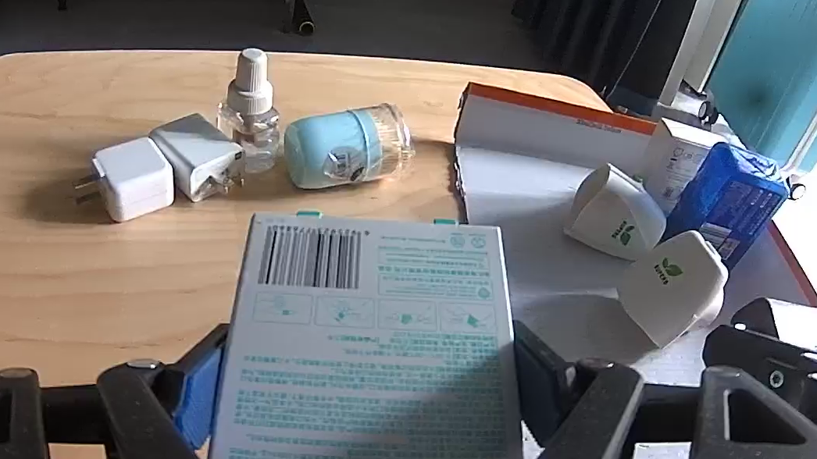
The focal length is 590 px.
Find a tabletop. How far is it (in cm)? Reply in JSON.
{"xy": [7, 263], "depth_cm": 27.1}
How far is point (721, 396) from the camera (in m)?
0.079
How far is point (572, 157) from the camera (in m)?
0.428
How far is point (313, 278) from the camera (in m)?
0.141
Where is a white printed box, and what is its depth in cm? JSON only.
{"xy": [374, 341], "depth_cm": 13.0}
